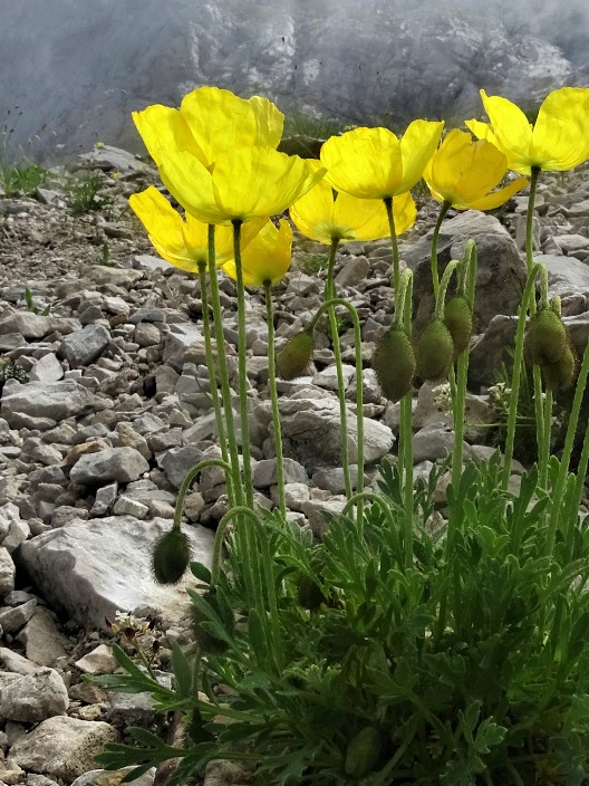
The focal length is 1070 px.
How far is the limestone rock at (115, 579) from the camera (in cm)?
44.0
